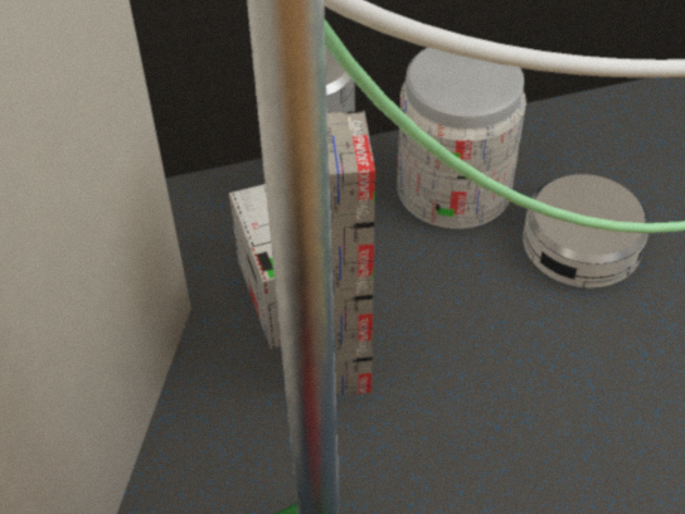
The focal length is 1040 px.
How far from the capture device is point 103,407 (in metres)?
0.568

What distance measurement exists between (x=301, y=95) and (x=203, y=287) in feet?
1.484

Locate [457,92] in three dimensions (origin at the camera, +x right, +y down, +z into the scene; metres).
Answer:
(0.076, -0.109, 0.687)

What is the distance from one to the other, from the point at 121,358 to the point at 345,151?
0.178 metres

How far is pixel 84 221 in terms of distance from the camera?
50.6 centimetres

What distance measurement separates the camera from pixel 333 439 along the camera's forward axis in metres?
0.432

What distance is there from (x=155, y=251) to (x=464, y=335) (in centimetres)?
21.5

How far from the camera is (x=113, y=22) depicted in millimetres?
509

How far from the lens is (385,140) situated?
0.822m

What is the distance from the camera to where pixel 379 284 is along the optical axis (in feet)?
2.382

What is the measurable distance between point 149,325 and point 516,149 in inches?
11.13

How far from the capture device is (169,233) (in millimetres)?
643

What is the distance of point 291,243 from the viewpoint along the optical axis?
1.091 ft

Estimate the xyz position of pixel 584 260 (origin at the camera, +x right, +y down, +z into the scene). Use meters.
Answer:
(0.164, 0.002, 0.696)

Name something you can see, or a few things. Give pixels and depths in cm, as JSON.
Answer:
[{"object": "jar", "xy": [467, 127], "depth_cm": 68.2}, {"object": "can", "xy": [584, 246], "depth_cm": 70.0}]
